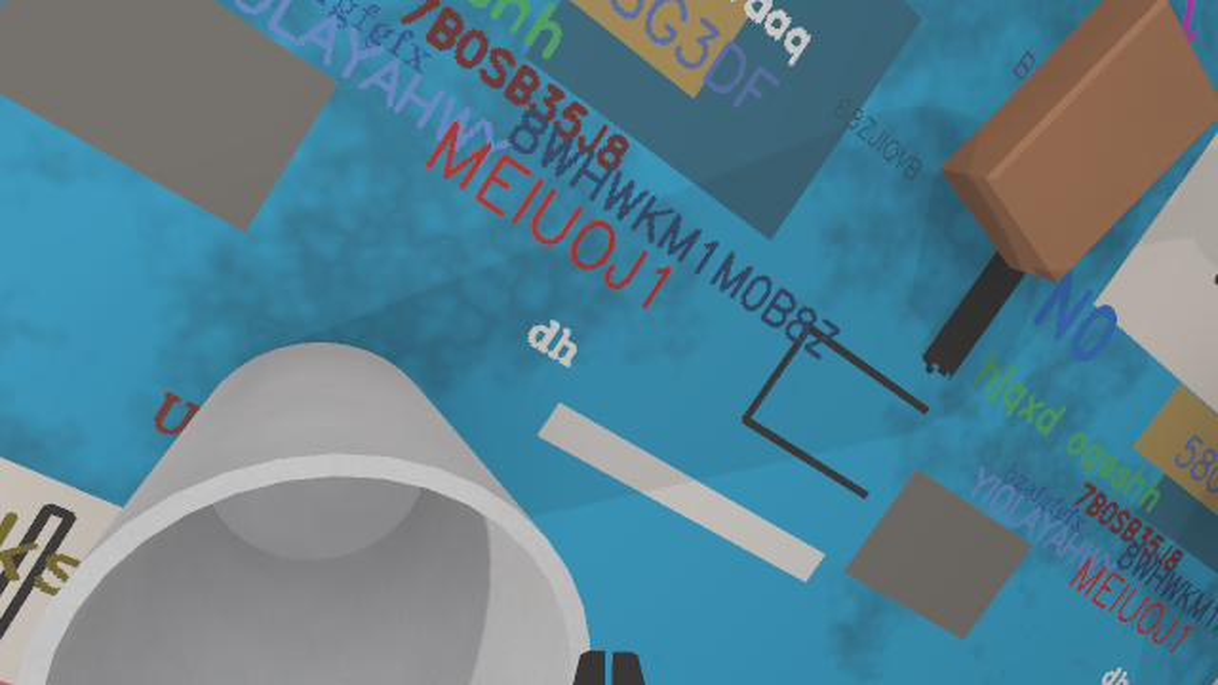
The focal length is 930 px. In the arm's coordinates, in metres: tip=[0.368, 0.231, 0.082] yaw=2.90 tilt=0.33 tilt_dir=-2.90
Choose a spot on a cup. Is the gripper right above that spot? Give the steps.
Cup: pixel (314, 550)
Going straight down, the gripper lands at: (491, 422)
Error right in the picture ~ -0.039 m
Error up in the picture ~ -0.024 m
Picture right, in the arm's axes = (cos(yaw), sin(yaw)) = (cos(2.90), sin(2.90)) = (-0.971, 0.239)
Picture up, in the arm's axes = (-sin(yaw), cos(yaw)) = (-0.239, -0.971)
Move = error right * picture right + error up * picture up = -0.039 * (-0.971, 0.239) + (-0.024) * (-0.239, -0.971) = (0.044, 0.014) m
Goal = tip + move = (0.368, 0.231) + (0.044, 0.014) = (0.412, 0.245) m
Distance to move = sqrt(0.044**2 + 0.014**2) = 0.046 m
Lined up (within 0.02 m)? 0.046 >= 0.02, so no
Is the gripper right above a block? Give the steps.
Block: pixel (1085, 136)
Going straight down, the gripper lands at: (491, 422)
Error right in the picture ~ 0.134 m
Error up in the picture ~ 0.063 m
Picture right, in the arm's axes = (cos(yaw), sin(yaw)) = (cos(2.90), sin(2.90)) = (-0.971, 0.239)
Picture up, in the arm's axes = (-sin(yaw), cos(yaw)) = (-0.239, -0.971)
Move = error right * picture right + error up * picture up = 0.134 * (-0.971, 0.239) + 0.063 * (-0.239, -0.971) = (-0.145, -0.029) m
Goal = tip + move = (0.368, 0.231) + (-0.145, -0.029) = (0.223, 0.202) m
Distance to move = sqrt((-0.145)**2 + (-0.029)**2) = 0.148 m
Lined up (within 0.02 m)? 0.148 >= 0.02, so no
